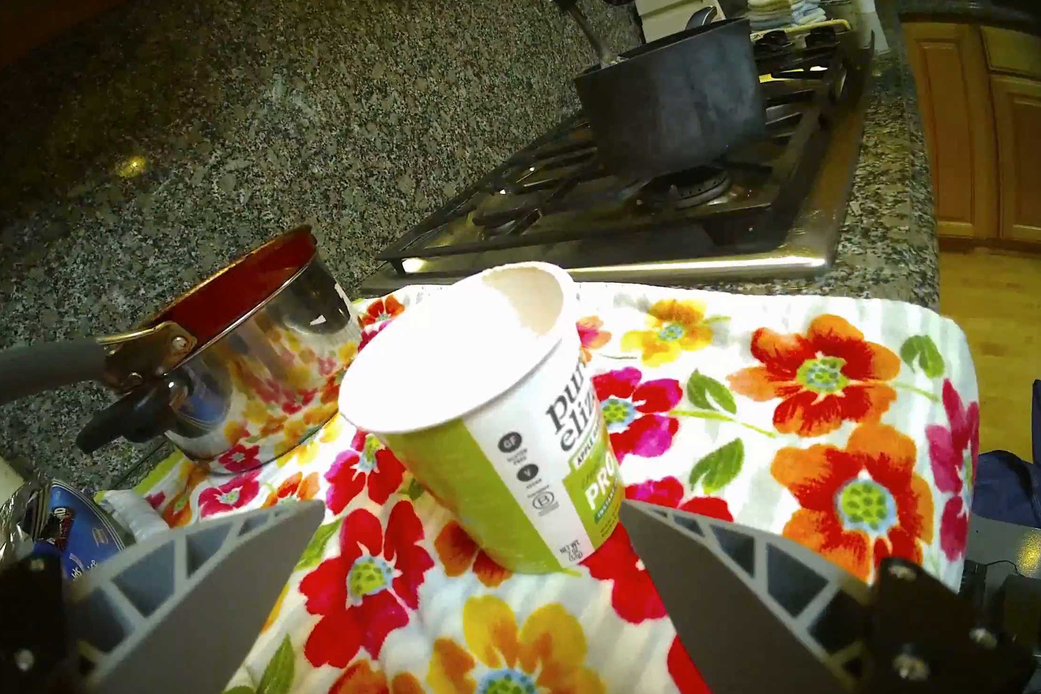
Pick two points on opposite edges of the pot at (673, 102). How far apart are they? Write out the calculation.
Real span ~ 13.2 cm
Edge pixels: (592, 132), (757, 75)
Span in the image = sqrt((757 - 592)**2 + (132 - 75)**2) = 175 px
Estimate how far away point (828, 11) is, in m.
0.933
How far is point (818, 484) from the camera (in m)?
0.147
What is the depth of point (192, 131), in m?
0.487
